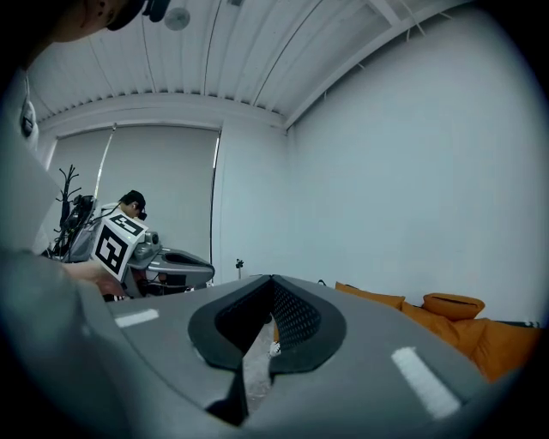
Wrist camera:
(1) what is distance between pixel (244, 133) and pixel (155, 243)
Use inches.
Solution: 78.8 inches
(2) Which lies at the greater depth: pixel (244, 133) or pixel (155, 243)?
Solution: Pixel (244, 133)
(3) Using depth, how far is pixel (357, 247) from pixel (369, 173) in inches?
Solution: 25.3 inches
